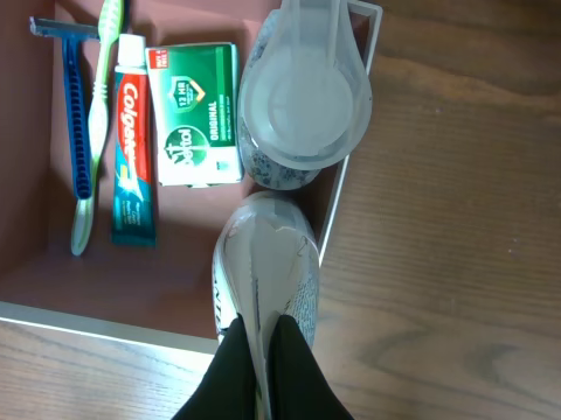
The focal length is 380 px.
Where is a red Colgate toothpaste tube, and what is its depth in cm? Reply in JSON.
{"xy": [133, 225], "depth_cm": 27.8}
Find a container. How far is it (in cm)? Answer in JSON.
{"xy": [125, 293], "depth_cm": 25.4}
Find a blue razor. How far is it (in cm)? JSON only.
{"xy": [71, 33], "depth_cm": 23.2}
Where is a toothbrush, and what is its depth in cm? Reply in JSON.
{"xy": [110, 18], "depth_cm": 23.1}
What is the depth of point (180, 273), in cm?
29.2
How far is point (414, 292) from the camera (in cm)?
30.4
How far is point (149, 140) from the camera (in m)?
0.25
